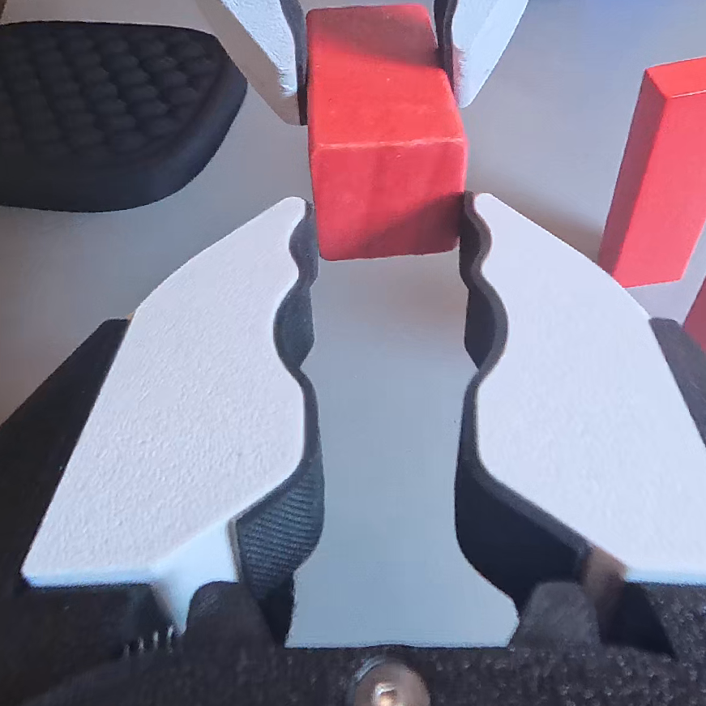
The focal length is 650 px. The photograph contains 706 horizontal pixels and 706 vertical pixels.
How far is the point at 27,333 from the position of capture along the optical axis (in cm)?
26.7

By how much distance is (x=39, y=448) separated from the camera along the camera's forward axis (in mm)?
80

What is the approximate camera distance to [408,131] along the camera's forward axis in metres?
0.117

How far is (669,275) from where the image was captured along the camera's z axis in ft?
0.770

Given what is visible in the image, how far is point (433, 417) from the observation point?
226 mm

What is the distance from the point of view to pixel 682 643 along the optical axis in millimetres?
60

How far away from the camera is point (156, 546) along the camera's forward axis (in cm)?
7.0
